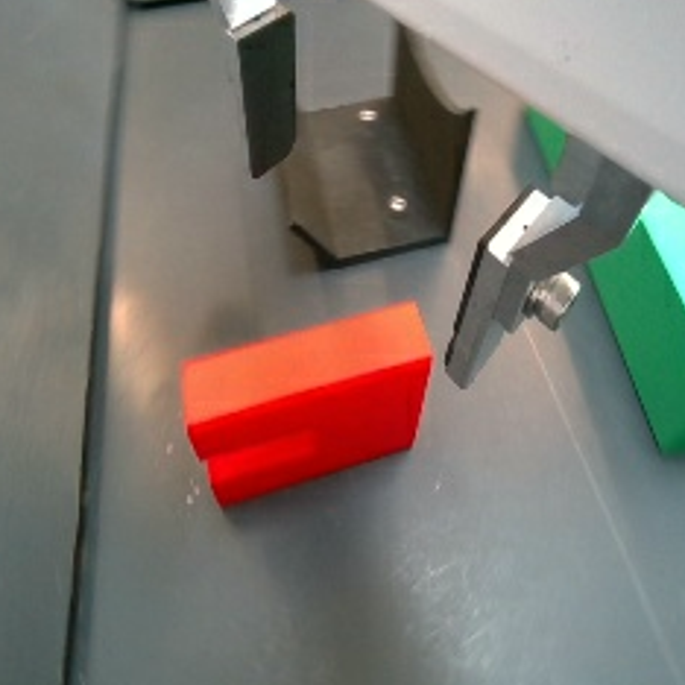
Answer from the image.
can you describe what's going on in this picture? a gripper with two separate fingers is hovering over a grey, metallic-looking surface. a red block with a notch at one end sits below it, with a dark angled bracket behind and part of a green object off to the right.
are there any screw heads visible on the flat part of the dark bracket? yes, you can see two shiny screw heads on it.
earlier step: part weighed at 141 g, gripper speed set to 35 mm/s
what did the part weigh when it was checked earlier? 141 g
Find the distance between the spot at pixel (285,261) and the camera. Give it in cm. 29.4 centimeters
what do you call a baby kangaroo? a baby kangaroo is called a joey.
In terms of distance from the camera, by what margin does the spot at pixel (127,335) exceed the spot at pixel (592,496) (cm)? 4.0 centimeters
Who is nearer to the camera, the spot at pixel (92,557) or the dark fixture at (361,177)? The spot at pixel (92,557)
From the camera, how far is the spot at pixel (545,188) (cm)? 32.6 centimeters
